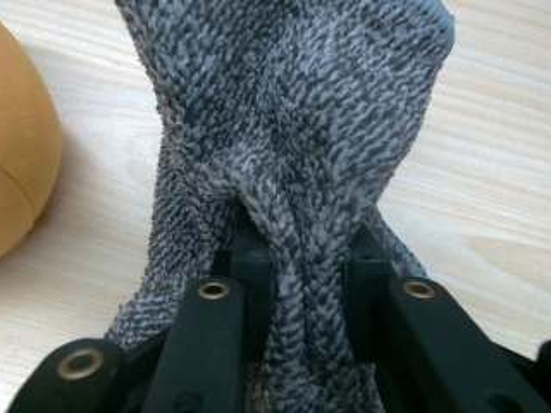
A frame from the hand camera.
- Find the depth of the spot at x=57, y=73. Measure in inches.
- It's roughly 7.4 inches from the lens.
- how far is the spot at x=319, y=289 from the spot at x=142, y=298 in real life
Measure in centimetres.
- roughly 4.4 centimetres
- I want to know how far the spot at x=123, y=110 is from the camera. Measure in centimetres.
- I'd estimate 18.5 centimetres.
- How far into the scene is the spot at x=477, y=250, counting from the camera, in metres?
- 0.181 metres, roughly.
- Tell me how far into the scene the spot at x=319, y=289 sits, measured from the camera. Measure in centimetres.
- It's roughly 7.7 centimetres from the lens.
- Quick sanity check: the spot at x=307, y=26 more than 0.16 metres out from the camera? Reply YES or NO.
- NO
